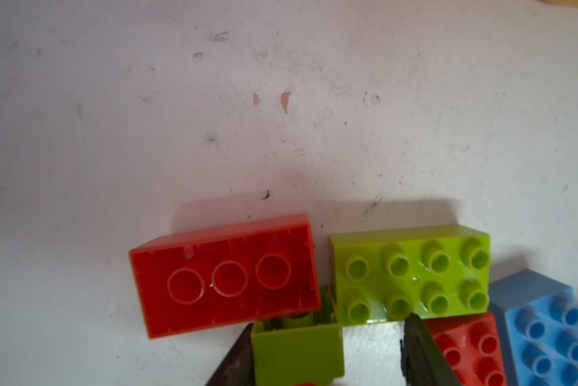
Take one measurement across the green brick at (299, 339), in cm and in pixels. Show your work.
Real size ~ 3.2 cm
Endpoints: (252, 345), (341, 334)
Apparent size = sqrt((341 - 252)**2 + (345 - 334)**2) = 90 px
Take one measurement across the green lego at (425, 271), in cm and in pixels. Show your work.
Real size ~ 6.1 cm
Endpoints: (334, 280), (488, 266)
Apparent size = sqrt((488 - 334)**2 + (280 - 266)**2) = 155 px
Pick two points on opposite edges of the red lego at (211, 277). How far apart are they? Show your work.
Real size ~ 6.5 cm
Endpoints: (138, 290), (314, 261)
Apparent size = sqrt((314 - 138)**2 + (290 - 261)**2) = 178 px
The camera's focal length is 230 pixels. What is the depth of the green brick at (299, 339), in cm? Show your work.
Depth = focal length * real size / apparent size = 230 * 3.2 / 90 = 8.2 cm
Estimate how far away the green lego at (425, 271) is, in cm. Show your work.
Depth = focal length * real size / apparent size = 230 * 6.1 / 155 = 9.1 cm
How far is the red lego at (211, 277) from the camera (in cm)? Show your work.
Depth = focal length * real size / apparent size = 230 * 6.5 / 178 = 8.4 cm
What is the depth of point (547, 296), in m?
0.100
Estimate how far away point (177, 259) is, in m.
0.088
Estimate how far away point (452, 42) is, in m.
0.103
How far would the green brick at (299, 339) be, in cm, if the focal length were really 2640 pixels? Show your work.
Depth = focal length * real size / apparent size = 2640 * 3.2 / 90 = 93.9 cm
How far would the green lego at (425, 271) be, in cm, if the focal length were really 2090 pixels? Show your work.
Depth = focal length * real size / apparent size = 2090 * 6.1 / 155 = 82.3 cm
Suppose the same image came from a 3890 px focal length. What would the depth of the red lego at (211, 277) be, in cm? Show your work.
Depth = focal length * real size / apparent size = 3890 * 6.5 / 178 = 142.1 cm
